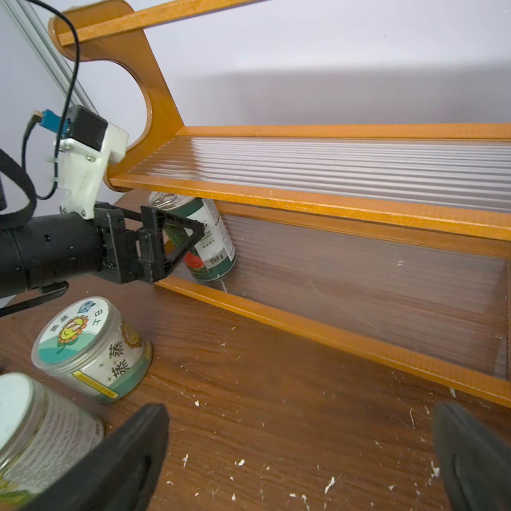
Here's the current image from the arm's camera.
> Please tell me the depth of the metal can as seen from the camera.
It's about 37.2 cm away.
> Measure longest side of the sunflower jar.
It measures roughly 11.5 cm.
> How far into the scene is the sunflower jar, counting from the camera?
The camera is 29.2 cm from the sunflower jar.
